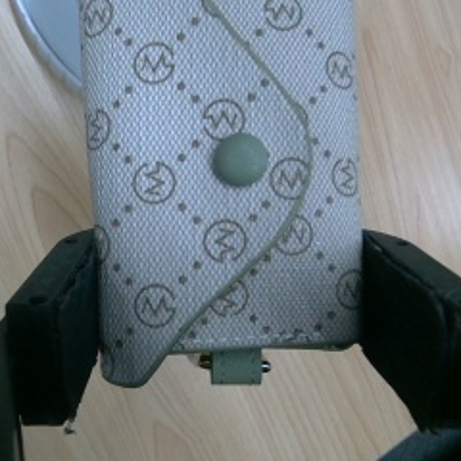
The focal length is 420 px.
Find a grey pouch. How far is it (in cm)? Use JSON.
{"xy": [219, 77], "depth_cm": 8.1}
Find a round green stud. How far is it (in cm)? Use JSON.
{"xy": [241, 154], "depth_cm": 8.0}
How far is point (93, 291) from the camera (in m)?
0.084
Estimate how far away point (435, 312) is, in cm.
6.9
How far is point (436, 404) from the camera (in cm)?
7.0
